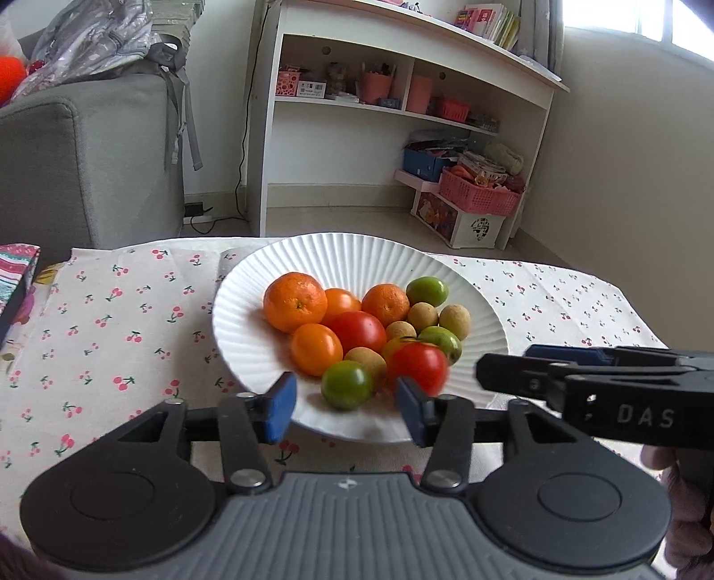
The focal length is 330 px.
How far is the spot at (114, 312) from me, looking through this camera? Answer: 23.8 cm.
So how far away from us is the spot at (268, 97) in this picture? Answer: 64.3 cm.
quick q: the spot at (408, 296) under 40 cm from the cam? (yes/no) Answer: Yes.
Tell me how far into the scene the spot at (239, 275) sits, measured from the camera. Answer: 23.8 cm.
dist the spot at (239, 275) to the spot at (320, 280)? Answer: 7.1 cm.
